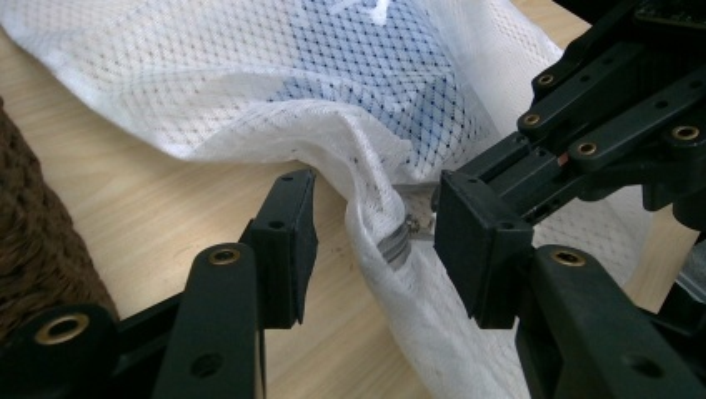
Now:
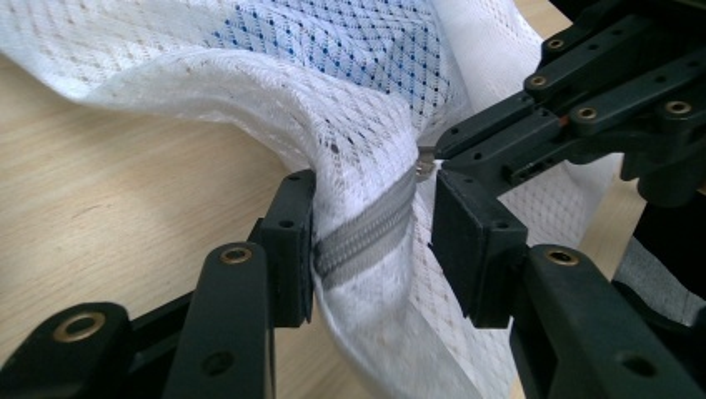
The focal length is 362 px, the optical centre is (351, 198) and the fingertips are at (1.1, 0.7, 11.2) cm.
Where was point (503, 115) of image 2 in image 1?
[499, 159]
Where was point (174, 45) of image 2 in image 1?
[245, 103]
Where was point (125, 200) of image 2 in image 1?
[209, 241]
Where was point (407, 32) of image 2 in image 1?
[428, 83]
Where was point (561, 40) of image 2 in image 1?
[552, 75]
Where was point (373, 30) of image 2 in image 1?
[401, 86]
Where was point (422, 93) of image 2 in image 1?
[439, 134]
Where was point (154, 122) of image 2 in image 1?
[240, 171]
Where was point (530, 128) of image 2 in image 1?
[527, 171]
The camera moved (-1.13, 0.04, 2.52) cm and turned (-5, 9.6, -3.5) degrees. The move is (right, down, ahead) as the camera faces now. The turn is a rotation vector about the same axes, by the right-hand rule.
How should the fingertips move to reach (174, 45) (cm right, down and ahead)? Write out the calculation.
Same point in image 1: (245, 103)
Lens distortion: small
Corrected for the turn = (245, 103) rotated by (5, -9.6, 3.5) degrees = (179, 52)
Shift in y = 52 - 45 = 7 px, too small to triangulate
Estimated depth ≈ 14.9 cm
Right of the camera ≈ -7.4 cm
Down from the camera ≈ -6.4 cm
Offset = (right, down, depth) - fingertips = (-7.4, -6.4, 14.9) - (1.1, 0.7, 11.2) = (-8.5, -7.1, 3.7) cm
Between the fingers? no
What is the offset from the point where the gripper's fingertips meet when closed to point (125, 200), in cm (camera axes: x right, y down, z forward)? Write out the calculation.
Same point in image 1: (209, 241)
Lens distortion: small
Corrected for the turn = (209, 241) rotated by (5, -9.6, 3.5) degrees = (133, 200)
Shift in x = 133 - 125 = 8 px, too small to triangulate
Estimated depth ≈ 13.4 cm
Right of the camera = (x - centre x) * depth / focal length = (125 - 351) * 13.4 / 362 = -8.4 cm
Down from the camera = (y - centre y) * depth / focal length = (200 - 198) * 13.4 / 362 = 0.1 cm
Offset = (right, down, depth) - fingertips = (-8.4, 0.1, 13.4) - (1.1, 0.7, 11.2) = (-9.5, -0.6, 2.2) cm
Between the fingers? no
